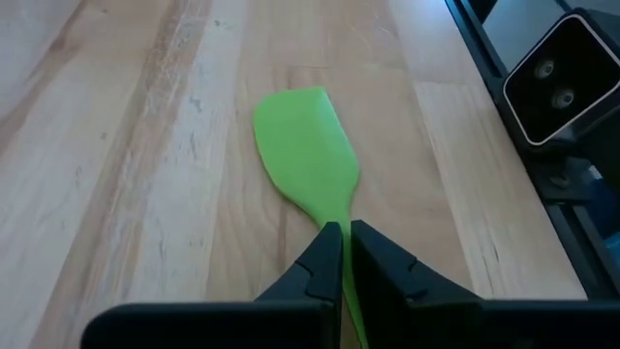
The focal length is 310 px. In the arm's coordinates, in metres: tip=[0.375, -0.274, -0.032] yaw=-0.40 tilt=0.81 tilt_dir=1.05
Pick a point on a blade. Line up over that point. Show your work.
Blade: pixel (302, 145)
Going straight down, the gripper lands at: (338, 236)
Offset right in the image ≈ -0.014 m
Offset up in the image ≈ 0.038 m
Image right, in the arm's axes = (cos(yaw), sin(yaw)) = (cos(-0.40), sin(-0.40)) = (0.921, -0.389)
Image up, in the arm's axes = (-sin(yaw), cos(yaw)) = (0.389, 0.921)
Move = offset right × image right + offset up × image up = -0.014 × (0.921, -0.389) + 0.038 × (0.389, 0.921) = (0.002, 0.040) m
Goal = tip + move = (0.375, -0.274) + (0.002, 0.040) = (0.377, -0.234) m
Length of the move = √(0.002² + 0.040²) = 0.040 m
Lined up already (within 0.02 m)? 0.040 ≥ 0.02, so no
